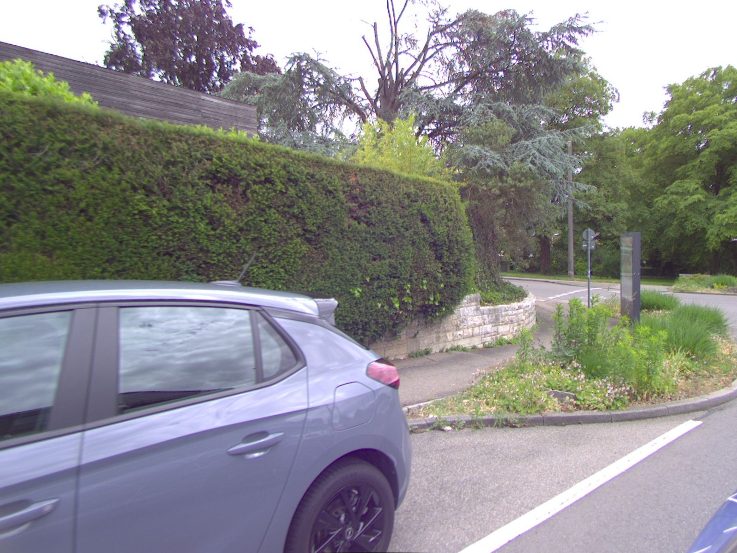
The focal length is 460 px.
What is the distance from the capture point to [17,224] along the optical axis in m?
3.86

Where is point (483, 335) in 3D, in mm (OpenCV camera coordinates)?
(2185, 1078, 8645)

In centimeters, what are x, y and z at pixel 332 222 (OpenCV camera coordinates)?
(-46, -66, 583)

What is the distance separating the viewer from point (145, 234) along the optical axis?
445 centimetres

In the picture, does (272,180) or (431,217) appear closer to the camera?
(272,180)

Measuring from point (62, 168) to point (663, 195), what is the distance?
36161 mm

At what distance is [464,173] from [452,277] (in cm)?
381

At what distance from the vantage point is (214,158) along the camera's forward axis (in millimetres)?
4864

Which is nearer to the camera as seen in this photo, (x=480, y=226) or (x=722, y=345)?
(x=722, y=345)

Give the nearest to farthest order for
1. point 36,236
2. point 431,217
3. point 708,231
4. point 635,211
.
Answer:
point 36,236 → point 431,217 → point 708,231 → point 635,211

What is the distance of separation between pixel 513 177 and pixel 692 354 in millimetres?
4691

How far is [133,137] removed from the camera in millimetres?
4456

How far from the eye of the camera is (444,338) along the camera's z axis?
313 inches

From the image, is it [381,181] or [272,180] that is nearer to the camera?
[272,180]

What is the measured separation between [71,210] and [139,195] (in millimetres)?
578

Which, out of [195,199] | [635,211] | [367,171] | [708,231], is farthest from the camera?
[635,211]

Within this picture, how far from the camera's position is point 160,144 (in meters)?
4.62

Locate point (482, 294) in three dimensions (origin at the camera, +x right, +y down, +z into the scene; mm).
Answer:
(2422, 363, 9641)

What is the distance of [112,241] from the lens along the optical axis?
430cm

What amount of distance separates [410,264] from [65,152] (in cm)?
435

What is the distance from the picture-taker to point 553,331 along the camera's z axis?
6473 mm

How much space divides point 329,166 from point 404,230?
144cm

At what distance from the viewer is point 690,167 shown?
32.9 metres
